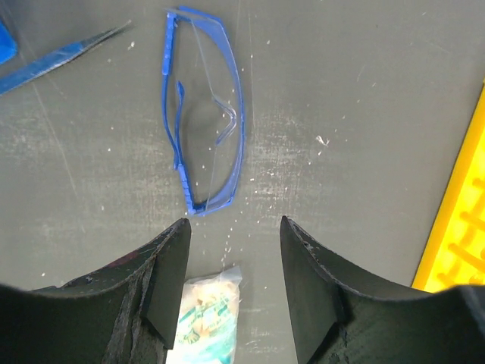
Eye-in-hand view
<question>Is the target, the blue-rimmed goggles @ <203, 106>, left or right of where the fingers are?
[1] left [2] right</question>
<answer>[1]</answer>
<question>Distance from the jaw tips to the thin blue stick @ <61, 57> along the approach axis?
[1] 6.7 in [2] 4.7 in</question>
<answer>[2]</answer>
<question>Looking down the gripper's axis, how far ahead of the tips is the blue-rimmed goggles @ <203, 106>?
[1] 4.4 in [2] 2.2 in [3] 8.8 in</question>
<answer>[1]</answer>
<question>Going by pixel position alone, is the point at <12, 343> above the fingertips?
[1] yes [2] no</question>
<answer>[2]</answer>
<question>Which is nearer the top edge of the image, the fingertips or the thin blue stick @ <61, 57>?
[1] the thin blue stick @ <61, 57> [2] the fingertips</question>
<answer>[1]</answer>
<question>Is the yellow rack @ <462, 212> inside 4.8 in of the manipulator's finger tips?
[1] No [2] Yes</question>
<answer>[1]</answer>
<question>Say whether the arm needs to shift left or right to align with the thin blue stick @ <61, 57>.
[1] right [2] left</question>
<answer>[2]</answer>
